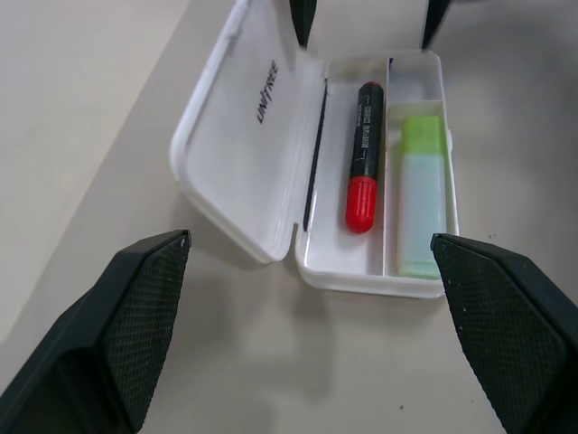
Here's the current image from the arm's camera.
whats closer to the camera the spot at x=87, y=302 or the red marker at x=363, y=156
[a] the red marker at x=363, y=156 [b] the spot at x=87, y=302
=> b
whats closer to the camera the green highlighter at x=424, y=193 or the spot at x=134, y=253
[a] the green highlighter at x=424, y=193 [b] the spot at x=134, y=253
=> b
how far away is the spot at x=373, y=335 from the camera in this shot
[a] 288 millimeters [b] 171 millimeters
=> b
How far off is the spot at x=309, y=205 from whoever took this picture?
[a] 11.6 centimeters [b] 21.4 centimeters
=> b
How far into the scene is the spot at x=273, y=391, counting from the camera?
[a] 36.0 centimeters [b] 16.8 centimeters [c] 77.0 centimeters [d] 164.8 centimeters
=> b
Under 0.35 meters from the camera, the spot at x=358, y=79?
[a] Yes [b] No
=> a
